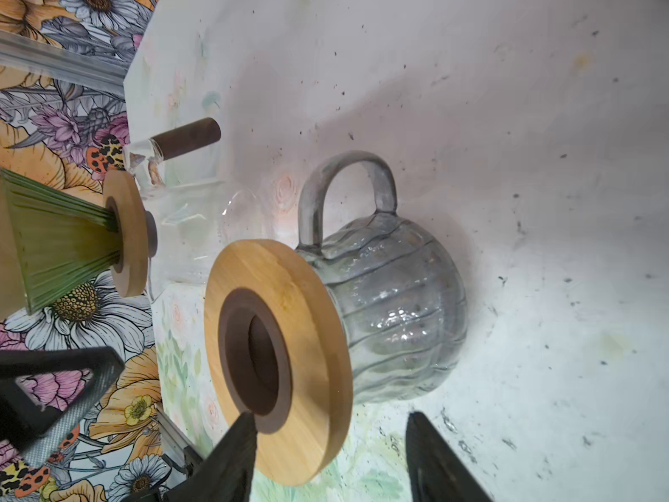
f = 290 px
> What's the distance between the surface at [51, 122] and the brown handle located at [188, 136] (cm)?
57.9
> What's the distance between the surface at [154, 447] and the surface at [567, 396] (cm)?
87.4
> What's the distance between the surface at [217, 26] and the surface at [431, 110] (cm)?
29.7
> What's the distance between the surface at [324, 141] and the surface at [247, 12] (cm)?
17.1
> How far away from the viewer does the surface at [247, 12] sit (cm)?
29.3
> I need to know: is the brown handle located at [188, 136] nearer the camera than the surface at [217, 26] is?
yes
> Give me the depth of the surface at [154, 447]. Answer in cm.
68.2
